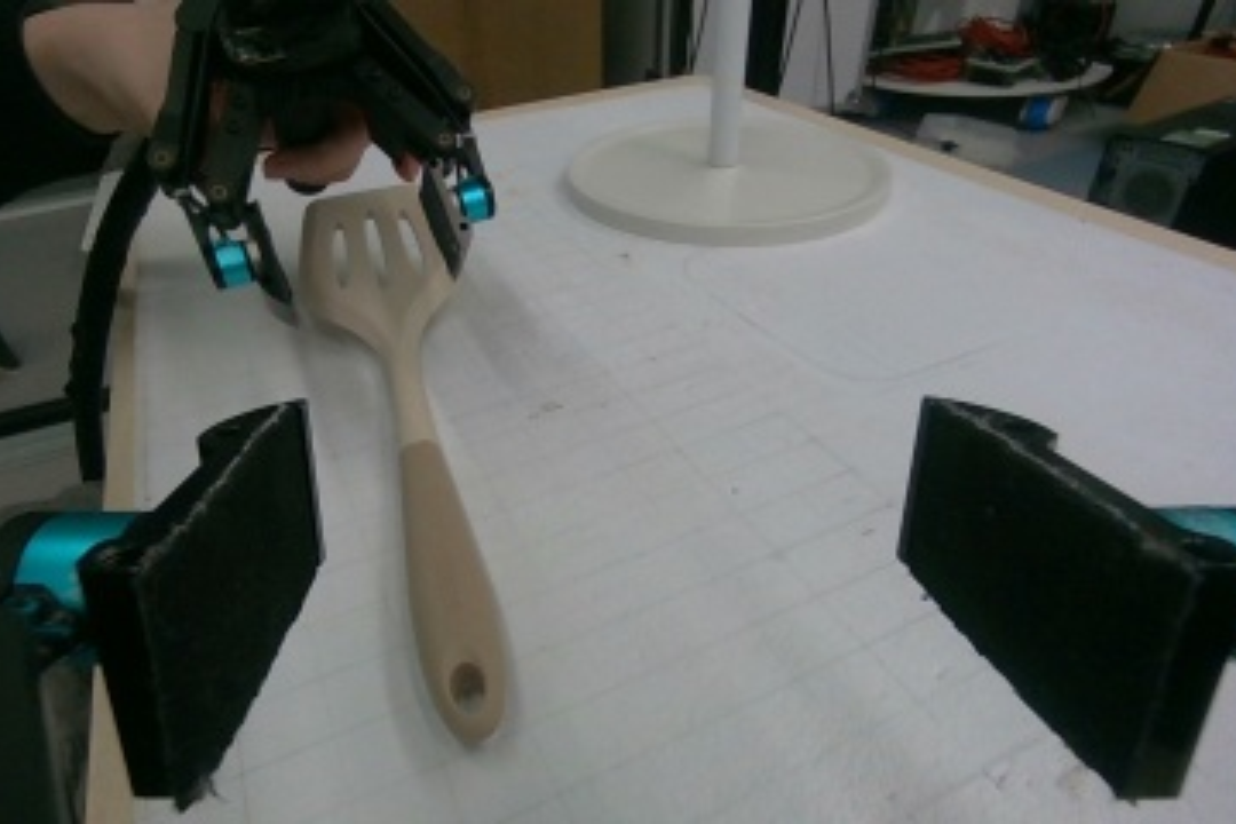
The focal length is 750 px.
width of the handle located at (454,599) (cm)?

2.4

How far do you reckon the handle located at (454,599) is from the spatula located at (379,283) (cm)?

20.0

